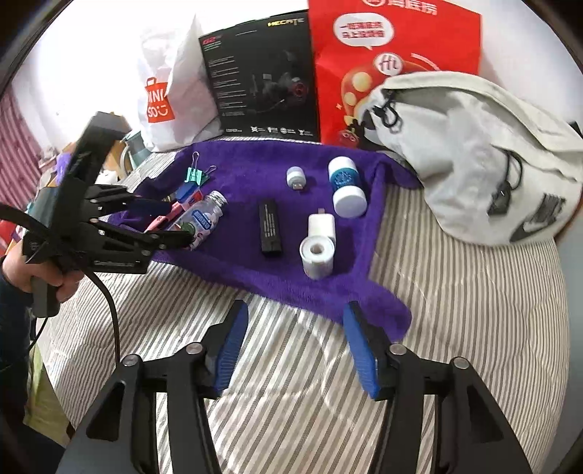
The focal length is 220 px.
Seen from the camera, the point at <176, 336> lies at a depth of 19.0 centimeters.
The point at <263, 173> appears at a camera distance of 31.2 centimeters.
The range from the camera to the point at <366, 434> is 12.4 centimeters.
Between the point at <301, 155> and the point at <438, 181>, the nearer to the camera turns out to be the point at <438, 181>.
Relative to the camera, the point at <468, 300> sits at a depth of 17.4 centimeters.
